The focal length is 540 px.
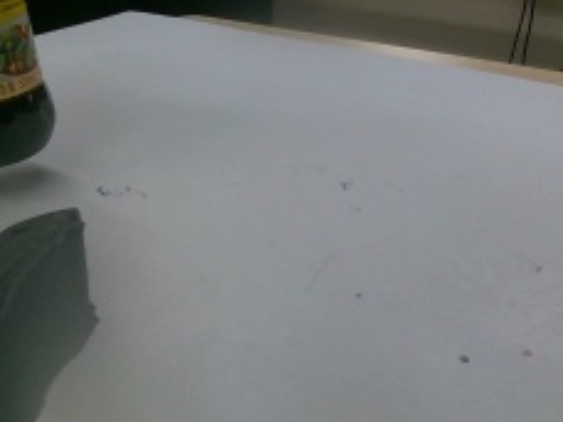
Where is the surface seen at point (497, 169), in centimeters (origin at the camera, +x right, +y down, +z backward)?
(12.3, -2.4, -30.5)

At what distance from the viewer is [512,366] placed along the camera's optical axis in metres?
0.184

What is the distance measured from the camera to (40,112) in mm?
276

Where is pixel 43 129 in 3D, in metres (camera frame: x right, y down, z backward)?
(-0.125, -0.043, -0.279)

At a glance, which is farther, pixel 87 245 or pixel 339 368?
pixel 87 245

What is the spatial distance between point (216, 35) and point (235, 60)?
0.099 m

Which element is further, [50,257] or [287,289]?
[287,289]

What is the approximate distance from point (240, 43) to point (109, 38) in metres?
0.154

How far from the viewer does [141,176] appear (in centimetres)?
30.7

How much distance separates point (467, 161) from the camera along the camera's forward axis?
0.314 meters

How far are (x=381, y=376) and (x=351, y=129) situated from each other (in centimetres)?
20.7

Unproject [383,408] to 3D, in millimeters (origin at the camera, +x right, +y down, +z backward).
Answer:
(32, 62, -171)

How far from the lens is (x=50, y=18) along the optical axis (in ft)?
3.650

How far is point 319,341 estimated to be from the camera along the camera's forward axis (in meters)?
0.196

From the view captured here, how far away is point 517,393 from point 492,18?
146.8cm

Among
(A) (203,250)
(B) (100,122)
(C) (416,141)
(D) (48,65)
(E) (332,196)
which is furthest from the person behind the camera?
(D) (48,65)

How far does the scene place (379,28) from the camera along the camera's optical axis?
1.619 metres

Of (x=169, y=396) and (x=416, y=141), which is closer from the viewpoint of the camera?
(x=169, y=396)

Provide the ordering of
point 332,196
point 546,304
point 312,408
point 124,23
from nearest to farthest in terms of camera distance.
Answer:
point 312,408
point 546,304
point 332,196
point 124,23

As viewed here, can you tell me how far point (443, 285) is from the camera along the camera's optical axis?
22.1 cm

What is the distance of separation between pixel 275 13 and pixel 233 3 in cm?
38.8

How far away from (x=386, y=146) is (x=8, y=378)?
29.1 cm

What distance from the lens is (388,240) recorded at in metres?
0.248
